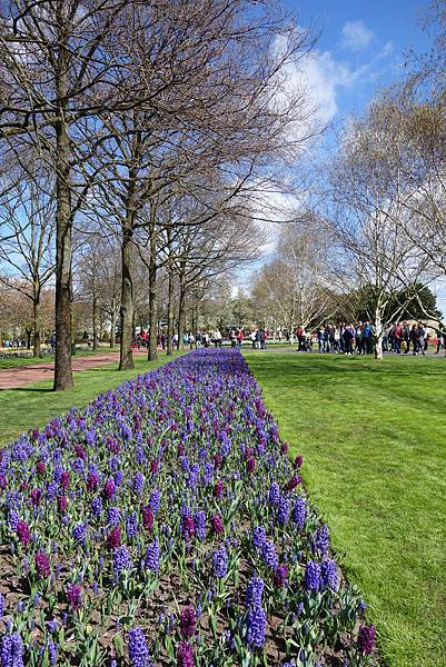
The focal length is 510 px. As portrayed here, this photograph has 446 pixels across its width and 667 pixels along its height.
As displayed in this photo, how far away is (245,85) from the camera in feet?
24.1

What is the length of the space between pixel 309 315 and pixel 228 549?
48092mm

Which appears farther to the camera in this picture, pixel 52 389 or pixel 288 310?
pixel 288 310

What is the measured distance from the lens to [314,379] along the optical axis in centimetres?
1505

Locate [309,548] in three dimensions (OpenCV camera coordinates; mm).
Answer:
(538, 1334, 3131)

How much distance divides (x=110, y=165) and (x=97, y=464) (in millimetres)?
5669

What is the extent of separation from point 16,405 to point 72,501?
690 centimetres

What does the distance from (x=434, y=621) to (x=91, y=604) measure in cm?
177

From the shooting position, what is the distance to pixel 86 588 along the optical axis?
9.18 feet

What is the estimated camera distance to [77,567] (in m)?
2.86

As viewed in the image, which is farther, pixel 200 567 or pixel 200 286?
pixel 200 286

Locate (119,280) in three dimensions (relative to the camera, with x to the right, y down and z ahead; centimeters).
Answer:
(-969, -495, 4734)

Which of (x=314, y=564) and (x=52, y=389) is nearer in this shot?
(x=314, y=564)

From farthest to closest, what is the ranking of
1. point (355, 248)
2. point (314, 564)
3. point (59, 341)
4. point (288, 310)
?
point (288, 310) → point (355, 248) → point (59, 341) → point (314, 564)

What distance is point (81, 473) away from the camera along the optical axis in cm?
453

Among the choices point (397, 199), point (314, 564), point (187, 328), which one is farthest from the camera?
point (187, 328)

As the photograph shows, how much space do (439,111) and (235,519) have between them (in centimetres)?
1415

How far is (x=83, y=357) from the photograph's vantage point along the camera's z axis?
3094cm

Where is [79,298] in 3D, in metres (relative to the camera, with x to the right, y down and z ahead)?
(-15.23, -3.72, 53.62)

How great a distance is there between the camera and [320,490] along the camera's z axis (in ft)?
15.5

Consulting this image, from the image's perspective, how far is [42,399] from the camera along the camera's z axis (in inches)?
418

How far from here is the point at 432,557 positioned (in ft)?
11.1

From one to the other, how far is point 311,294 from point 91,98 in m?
44.0
